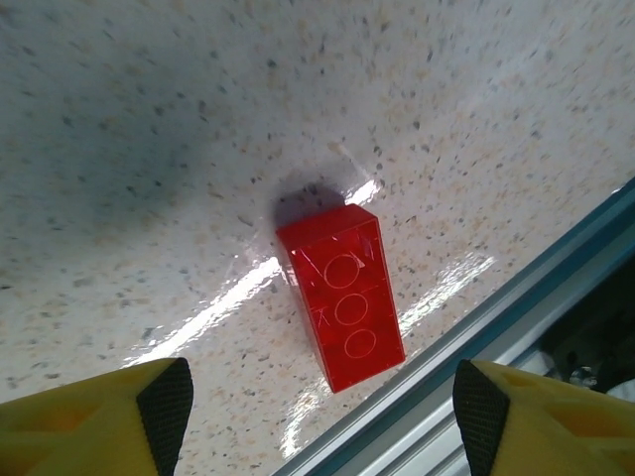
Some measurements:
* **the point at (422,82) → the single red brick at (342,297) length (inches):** 3
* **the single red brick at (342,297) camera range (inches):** 5
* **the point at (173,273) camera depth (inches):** 5
